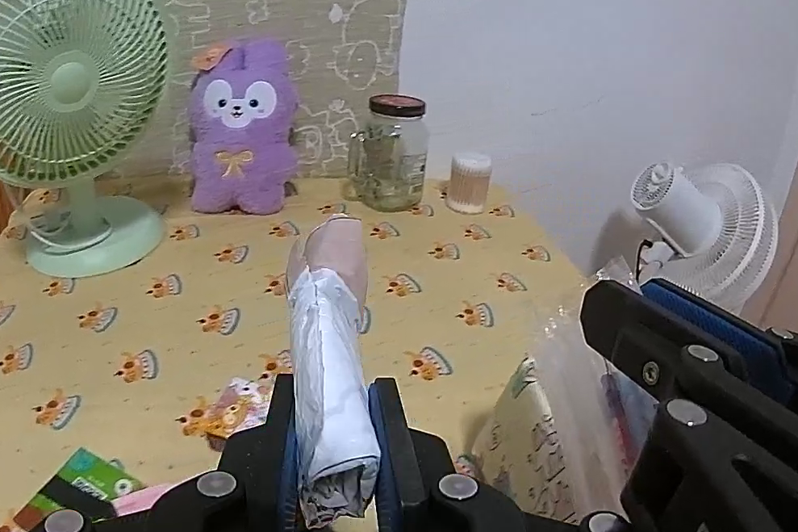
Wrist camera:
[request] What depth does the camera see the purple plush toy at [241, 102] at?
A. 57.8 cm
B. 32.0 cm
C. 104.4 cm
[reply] A.
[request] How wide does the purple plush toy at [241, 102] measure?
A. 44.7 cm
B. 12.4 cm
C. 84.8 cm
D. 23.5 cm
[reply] B.
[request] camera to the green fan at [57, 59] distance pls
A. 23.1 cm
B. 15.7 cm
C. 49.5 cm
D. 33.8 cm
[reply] D.
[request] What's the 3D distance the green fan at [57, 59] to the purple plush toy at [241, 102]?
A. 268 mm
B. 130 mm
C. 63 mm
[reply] A.
